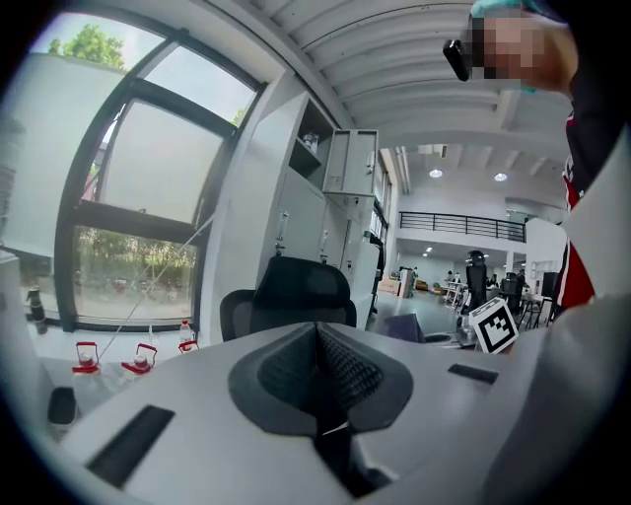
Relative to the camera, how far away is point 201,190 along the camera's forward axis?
923mm

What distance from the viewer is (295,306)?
0.515 meters

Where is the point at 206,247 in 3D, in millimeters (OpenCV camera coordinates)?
(-768, -29, 913)

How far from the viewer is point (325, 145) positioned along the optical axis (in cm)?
79.6

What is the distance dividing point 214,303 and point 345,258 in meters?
0.862

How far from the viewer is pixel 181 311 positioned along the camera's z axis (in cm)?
87.4

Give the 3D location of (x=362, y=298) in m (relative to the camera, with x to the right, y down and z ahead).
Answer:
(0.444, 0.457, 1.381)

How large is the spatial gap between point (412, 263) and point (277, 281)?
6804 mm

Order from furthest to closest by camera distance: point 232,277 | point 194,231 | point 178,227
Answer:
point 194,231, point 178,227, point 232,277

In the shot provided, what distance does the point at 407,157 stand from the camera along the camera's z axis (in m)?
4.901

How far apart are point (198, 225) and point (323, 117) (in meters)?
1.030

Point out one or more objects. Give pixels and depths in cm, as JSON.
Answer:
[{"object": "chair", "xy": [291, 297], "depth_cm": 50.1}]

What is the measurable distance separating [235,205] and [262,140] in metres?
0.373

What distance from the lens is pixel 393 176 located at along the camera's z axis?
5256 mm

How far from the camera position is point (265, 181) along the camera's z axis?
549 mm

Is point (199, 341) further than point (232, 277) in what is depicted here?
Yes

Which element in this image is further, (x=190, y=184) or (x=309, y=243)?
(x=190, y=184)

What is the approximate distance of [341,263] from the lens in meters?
1.002
